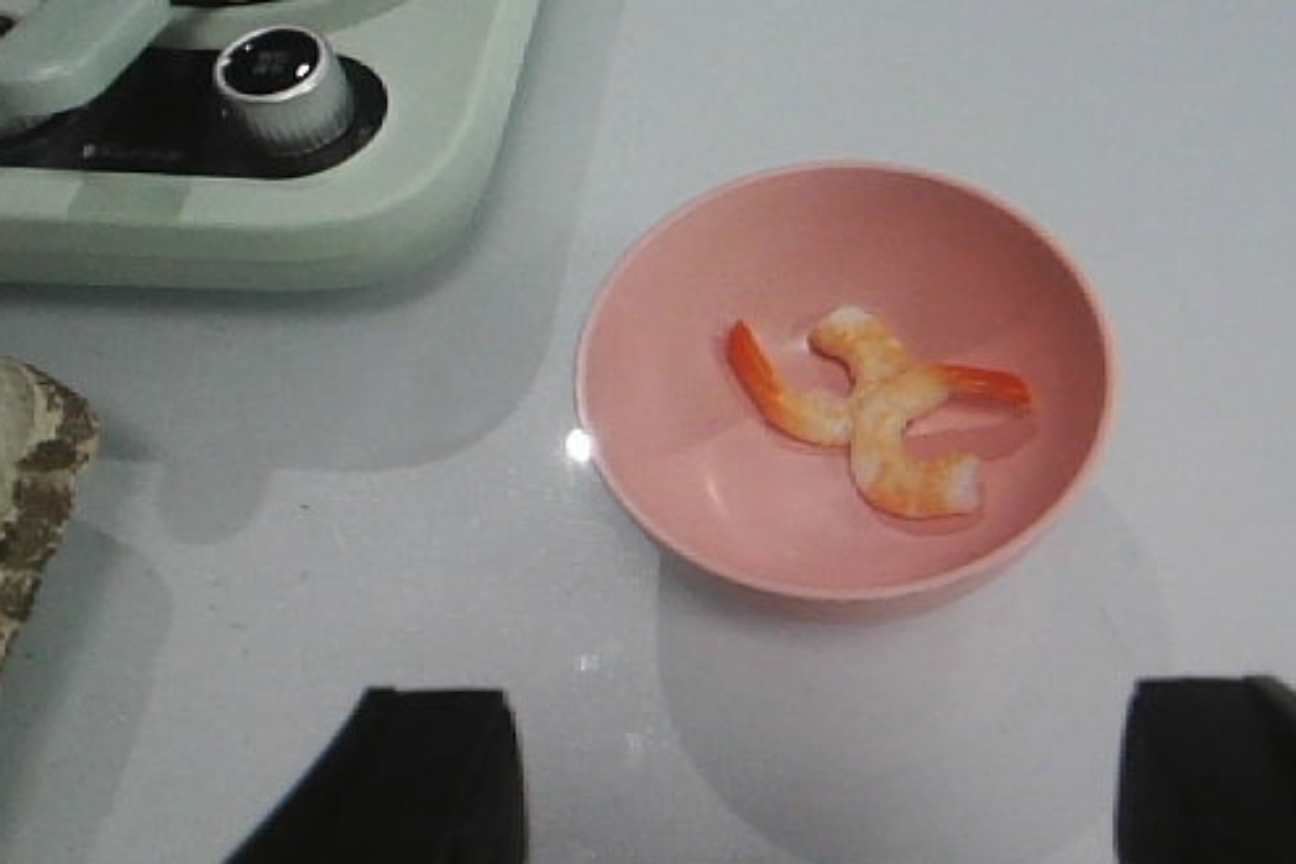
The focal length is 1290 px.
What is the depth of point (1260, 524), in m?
0.359
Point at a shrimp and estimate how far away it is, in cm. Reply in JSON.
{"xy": [901, 485], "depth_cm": 35.0}
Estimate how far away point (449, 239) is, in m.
0.387
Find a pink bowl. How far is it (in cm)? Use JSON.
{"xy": [786, 244], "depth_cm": 36.6}
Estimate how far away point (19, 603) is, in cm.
30.8
